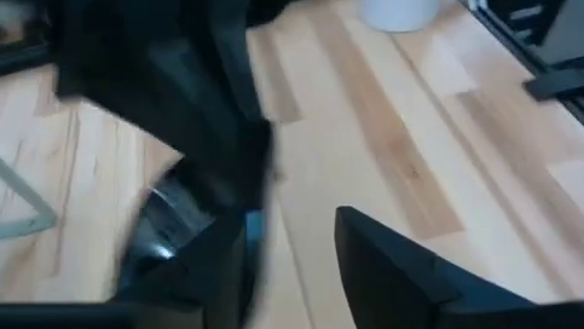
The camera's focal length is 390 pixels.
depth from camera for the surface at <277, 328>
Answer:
Approx. 11.0 inches.
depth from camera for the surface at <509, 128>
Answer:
Approx. 14.5 inches.
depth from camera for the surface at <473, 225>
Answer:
Approx. 12.4 inches.
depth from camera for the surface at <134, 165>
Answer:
Approx. 15.1 inches.
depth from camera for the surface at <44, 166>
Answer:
Approx. 15.5 inches.
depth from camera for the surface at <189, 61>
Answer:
Approx. 4.8 inches.
